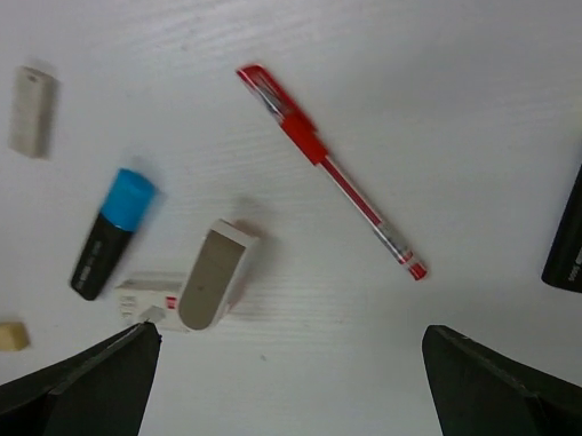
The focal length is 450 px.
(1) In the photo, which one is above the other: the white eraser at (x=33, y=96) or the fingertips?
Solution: The white eraser at (x=33, y=96) appears above the fingertips in the photo.
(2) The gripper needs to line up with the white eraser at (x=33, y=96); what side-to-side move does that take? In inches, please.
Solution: Estimate: 6.3 inches left.
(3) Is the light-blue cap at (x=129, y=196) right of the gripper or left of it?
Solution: I'd say left.
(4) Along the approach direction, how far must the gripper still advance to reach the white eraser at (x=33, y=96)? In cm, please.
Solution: 18.1 centimetres ahead.
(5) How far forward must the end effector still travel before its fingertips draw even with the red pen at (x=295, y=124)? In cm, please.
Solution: Around 13.1 centimetres forward.
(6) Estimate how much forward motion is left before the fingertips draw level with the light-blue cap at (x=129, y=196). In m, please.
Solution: Estimated 0.133 metres.
